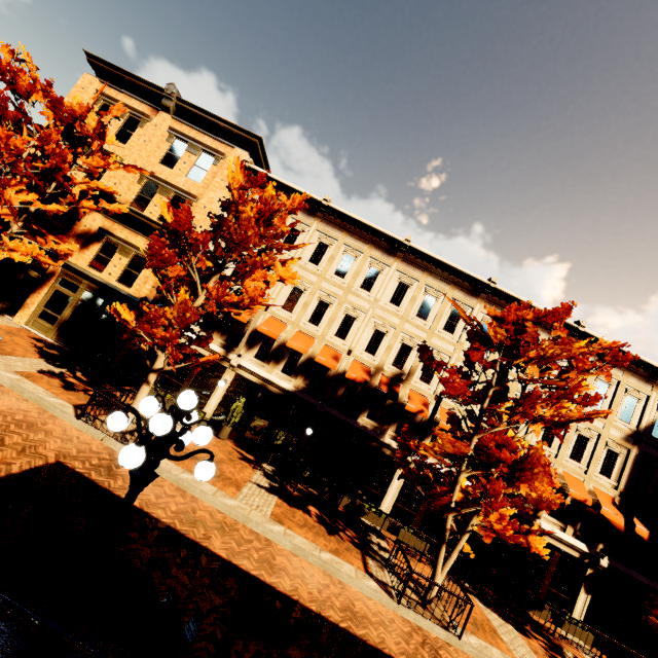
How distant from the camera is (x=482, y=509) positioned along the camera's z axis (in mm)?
9945

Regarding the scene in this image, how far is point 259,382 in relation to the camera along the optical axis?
16.9 metres

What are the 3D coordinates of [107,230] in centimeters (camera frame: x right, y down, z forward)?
(-1197, -531, 1778)

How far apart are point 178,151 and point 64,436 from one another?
16506 mm

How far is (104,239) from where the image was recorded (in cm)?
1798

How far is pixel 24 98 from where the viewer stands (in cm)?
1291

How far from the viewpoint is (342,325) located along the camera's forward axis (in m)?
17.7

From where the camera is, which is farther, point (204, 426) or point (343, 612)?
point (343, 612)

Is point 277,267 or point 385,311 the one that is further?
point 385,311

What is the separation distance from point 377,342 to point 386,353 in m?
0.72

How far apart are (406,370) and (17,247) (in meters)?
18.1

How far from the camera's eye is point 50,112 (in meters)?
13.9

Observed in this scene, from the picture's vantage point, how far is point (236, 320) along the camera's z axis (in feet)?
58.0

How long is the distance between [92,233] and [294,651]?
20419 mm

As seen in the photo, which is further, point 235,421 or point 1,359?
point 235,421

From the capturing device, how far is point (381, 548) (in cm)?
1302

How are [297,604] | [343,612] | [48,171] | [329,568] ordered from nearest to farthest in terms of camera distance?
[297,604], [343,612], [329,568], [48,171]

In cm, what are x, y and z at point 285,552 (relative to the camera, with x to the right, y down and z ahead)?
(-125, 642, 945)

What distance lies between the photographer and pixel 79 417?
10.3 meters

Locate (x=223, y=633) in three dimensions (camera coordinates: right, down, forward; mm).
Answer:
(-1882, 5444, 5875)

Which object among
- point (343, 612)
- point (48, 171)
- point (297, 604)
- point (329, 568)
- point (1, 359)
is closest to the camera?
point (297, 604)

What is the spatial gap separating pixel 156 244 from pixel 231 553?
346 inches

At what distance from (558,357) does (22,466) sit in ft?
50.4
